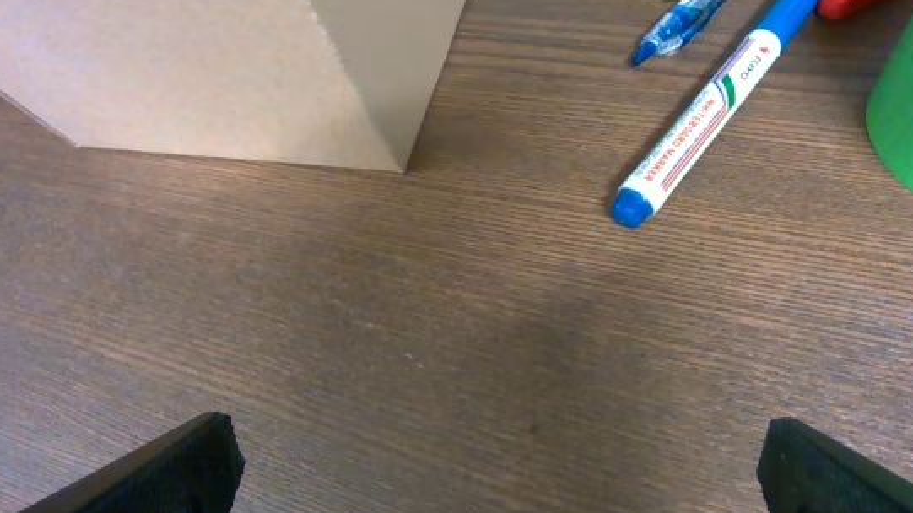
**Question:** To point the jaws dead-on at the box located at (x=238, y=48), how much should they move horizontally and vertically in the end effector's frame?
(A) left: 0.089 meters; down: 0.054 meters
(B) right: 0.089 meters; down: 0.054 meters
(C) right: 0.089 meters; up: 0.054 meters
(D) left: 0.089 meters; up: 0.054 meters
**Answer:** D

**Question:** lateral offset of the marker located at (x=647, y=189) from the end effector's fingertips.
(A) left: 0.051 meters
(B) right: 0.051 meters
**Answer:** B

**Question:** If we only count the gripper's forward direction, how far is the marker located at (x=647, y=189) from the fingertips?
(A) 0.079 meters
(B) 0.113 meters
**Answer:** B

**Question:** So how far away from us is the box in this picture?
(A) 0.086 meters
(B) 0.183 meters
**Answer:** B

